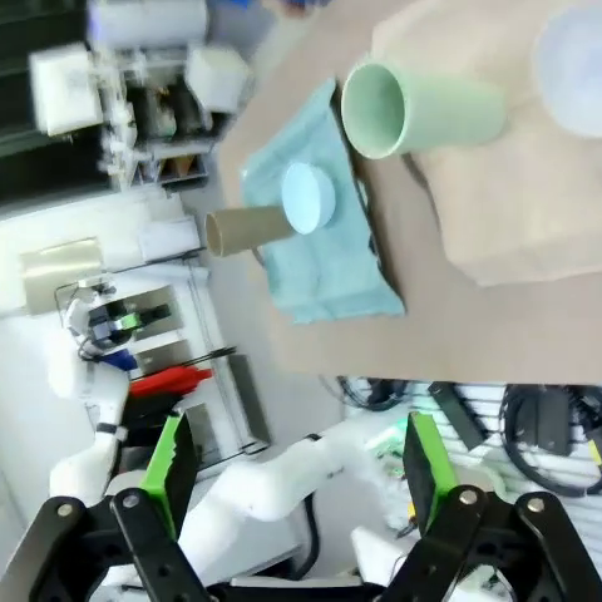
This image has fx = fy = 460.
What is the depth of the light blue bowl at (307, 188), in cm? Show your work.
Physical span: about 11.2 cm
Edge pixels: (308, 163), (308, 233)
Span in pixels = 233 - 163 = 70 px
Depth = focal length * physical span / span in pixels = 460 * 11.2 / 70 = 73.6 cm
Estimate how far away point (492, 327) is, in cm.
51.7
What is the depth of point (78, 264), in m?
3.981
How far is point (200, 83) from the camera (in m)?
2.607
